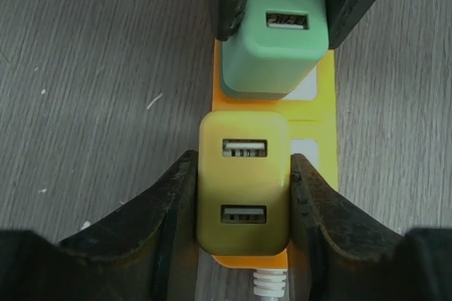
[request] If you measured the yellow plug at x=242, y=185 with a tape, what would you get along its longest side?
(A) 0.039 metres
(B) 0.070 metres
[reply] (A) 0.039 metres
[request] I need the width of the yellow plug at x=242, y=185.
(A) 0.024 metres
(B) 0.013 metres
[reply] (A) 0.024 metres
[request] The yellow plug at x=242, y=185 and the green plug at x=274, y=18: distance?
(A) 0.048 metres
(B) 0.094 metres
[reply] (A) 0.048 metres
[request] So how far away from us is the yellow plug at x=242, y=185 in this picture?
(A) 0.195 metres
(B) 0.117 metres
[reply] (B) 0.117 metres
